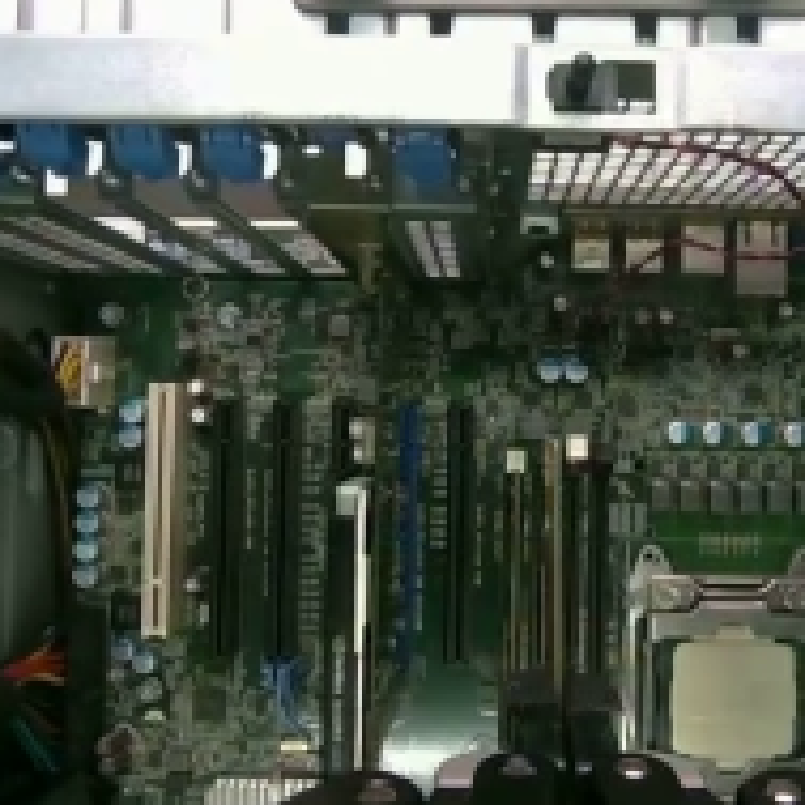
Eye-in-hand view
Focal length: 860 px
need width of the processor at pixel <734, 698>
4.4 cm
